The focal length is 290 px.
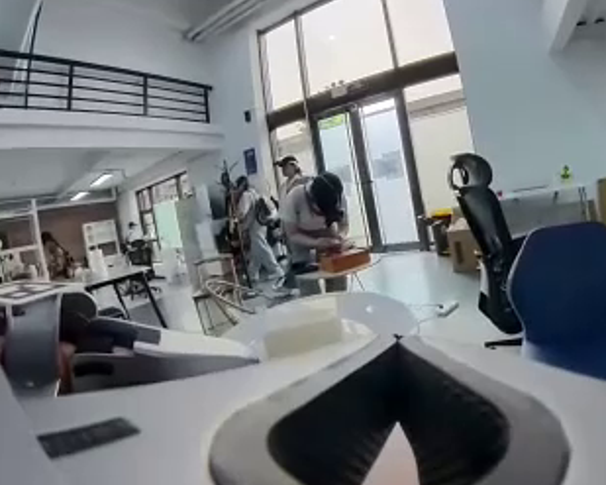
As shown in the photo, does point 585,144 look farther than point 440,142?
No

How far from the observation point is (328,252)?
5.566 ft

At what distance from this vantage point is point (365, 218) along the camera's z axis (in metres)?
4.446

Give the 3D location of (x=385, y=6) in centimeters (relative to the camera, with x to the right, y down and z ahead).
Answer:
(101.3, -352.2, 348.4)

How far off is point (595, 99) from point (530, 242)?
3.112 meters

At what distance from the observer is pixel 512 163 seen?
2.784 metres

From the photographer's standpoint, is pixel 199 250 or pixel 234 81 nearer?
pixel 234 81

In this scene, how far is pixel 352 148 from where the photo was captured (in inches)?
170.96

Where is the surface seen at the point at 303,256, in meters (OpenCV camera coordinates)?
(-0.001, 0.084, 1.867)

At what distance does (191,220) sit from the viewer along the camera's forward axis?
5.836m

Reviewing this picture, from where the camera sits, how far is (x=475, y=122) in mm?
2958

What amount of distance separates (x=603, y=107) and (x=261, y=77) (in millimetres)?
5355

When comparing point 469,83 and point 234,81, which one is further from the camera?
point 234,81

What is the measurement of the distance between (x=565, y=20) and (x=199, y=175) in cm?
639.2

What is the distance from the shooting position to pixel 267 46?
492.3 centimetres

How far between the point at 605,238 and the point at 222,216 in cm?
544.7

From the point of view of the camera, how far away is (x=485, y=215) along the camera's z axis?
1.055 metres

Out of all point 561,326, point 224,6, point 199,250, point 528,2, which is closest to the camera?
point 561,326

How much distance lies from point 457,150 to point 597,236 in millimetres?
3220

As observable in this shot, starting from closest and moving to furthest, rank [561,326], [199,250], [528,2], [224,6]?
[561,326] < [528,2] < [224,6] < [199,250]

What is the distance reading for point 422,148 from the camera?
3.709 metres

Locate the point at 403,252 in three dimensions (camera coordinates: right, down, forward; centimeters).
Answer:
(143.7, 17.3, 419.5)

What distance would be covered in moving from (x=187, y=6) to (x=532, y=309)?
6904 mm
